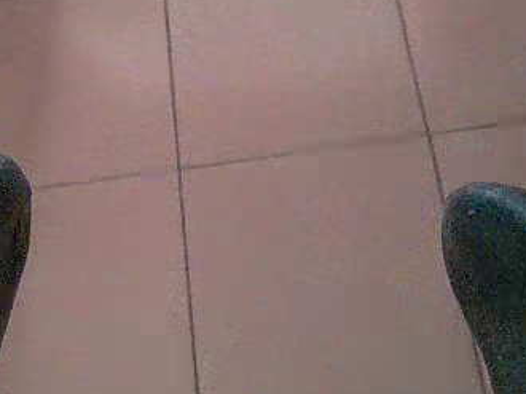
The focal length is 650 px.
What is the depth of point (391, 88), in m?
0.784
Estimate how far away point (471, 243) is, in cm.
9.4
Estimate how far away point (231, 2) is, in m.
0.855
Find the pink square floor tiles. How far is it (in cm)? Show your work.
Position in the image: (286, 45)
Opposite edges: (175, 69), (397, 28)
Span in the image = sqrt((397 - 175)**2 + (69 - 28)**2) = 226 px
Actual span ~ 28.6 cm
Distance = focal length * actual span / span in the image = 650 * 28.6 / 226 = 82.3 cm
